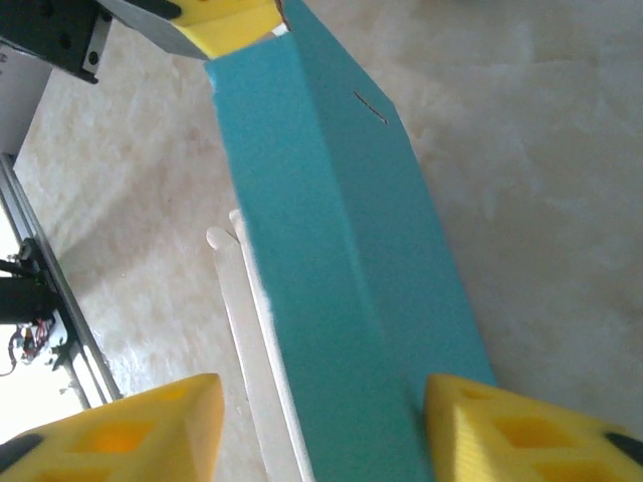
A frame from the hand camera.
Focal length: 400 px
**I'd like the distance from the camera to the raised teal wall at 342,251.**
0.092 m

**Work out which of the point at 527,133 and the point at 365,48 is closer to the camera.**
The point at 527,133

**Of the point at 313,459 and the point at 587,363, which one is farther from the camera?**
The point at 587,363

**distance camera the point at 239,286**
0.330 m

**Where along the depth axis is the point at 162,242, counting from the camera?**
0.394 m

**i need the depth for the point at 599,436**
0.064 m

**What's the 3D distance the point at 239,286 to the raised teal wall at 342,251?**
0.251 m

